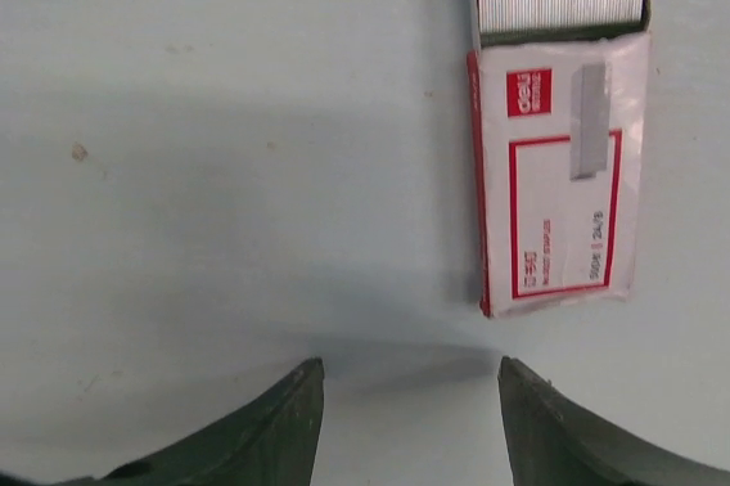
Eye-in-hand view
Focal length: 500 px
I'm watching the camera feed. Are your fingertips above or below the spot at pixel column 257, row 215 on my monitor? The fingertips appear below the spot at pixel column 257, row 215 in the photo.
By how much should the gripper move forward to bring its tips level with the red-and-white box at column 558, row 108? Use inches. 0.7 in or so.
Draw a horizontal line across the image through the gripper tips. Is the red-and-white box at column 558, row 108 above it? Yes.
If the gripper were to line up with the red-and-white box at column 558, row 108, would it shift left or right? Pretty sure it's right.
